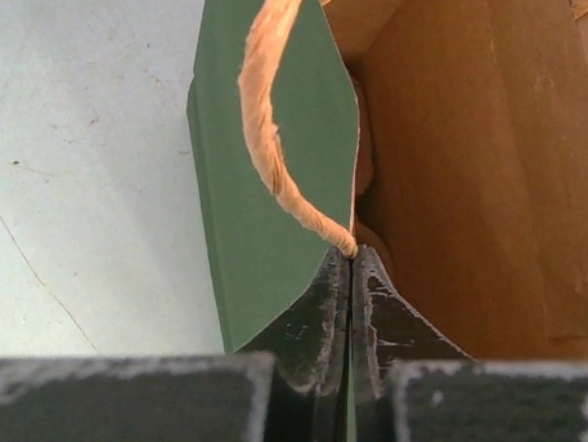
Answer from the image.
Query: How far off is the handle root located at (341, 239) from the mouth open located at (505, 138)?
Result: About 0.141 m.
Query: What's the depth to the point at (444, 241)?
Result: Around 0.285 m.
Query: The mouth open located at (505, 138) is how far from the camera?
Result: Somewhere near 0.234 m.
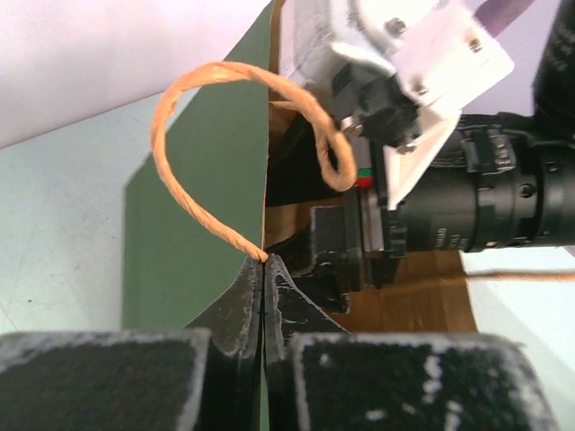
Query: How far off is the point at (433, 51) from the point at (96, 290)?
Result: About 0.418 m.
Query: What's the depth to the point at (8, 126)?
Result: Around 0.455 m.
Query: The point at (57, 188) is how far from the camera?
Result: Somewhere near 0.461 m.
